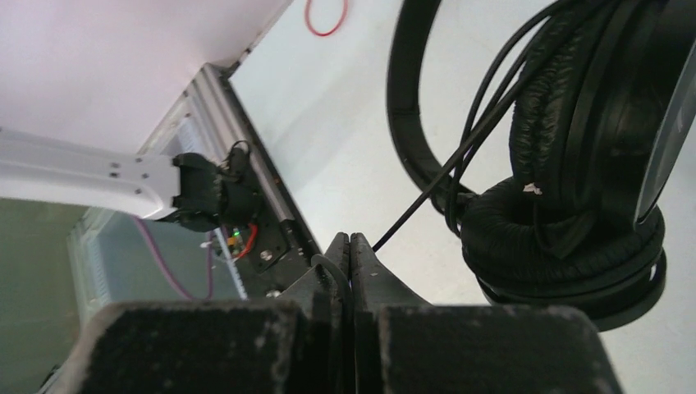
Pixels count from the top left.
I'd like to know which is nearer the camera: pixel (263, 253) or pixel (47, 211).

pixel (263, 253)

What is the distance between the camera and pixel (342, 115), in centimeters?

47.5cm

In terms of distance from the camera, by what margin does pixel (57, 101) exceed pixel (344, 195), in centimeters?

12.4cm

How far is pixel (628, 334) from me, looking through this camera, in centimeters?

28.9cm

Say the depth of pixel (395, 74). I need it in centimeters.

19.4cm

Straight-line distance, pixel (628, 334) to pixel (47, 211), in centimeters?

126.2cm

